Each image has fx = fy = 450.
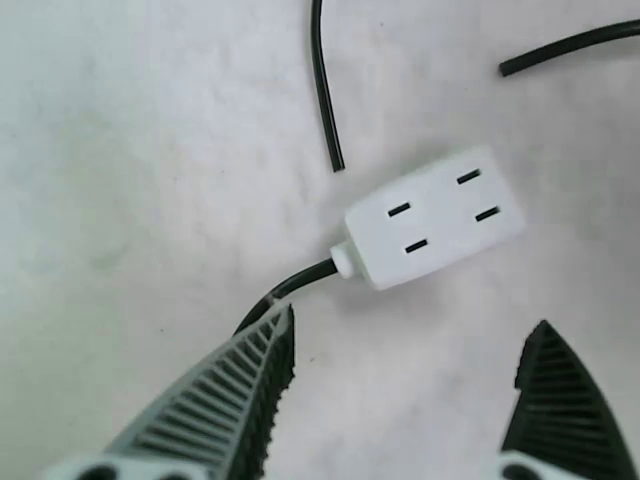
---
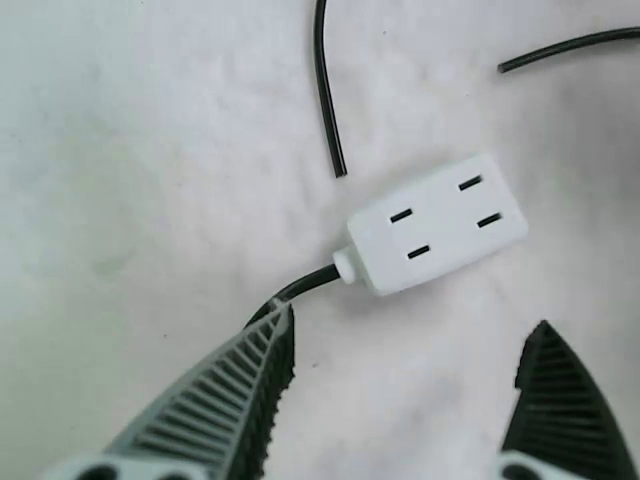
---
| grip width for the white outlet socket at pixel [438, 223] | 3 centimeters. |
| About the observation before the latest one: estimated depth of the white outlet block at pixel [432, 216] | 13 centimeters. |
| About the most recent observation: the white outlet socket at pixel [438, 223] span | 6 centimeters. |
